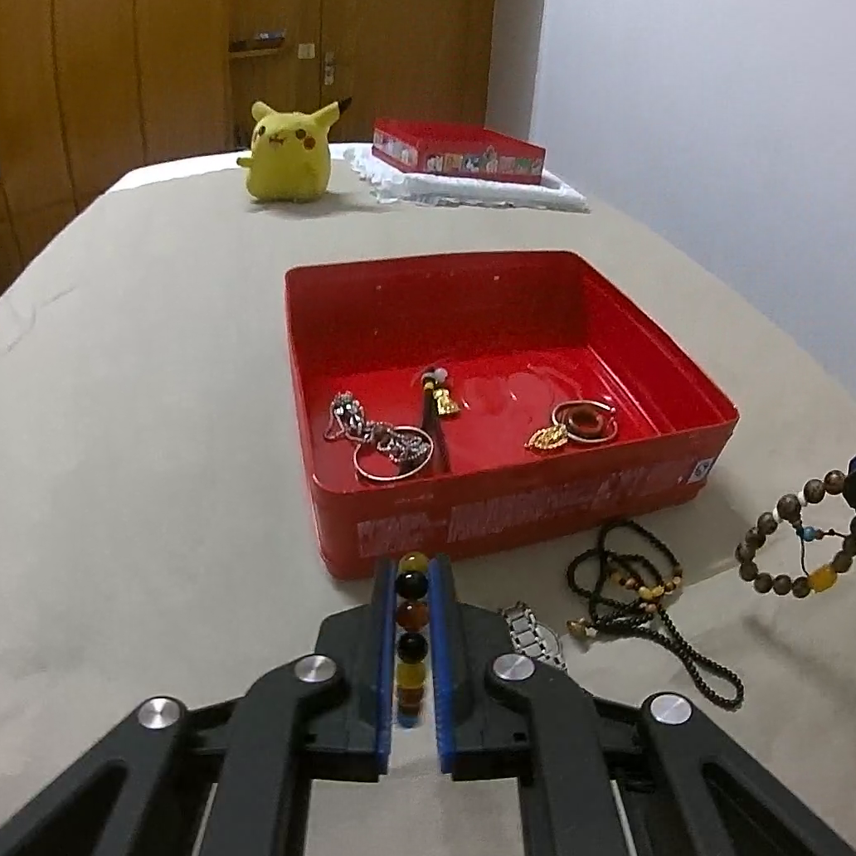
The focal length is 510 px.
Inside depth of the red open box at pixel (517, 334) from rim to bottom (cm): 6.4
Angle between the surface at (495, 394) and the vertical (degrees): 89
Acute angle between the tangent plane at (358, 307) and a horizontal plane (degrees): 82
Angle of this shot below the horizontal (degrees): 42
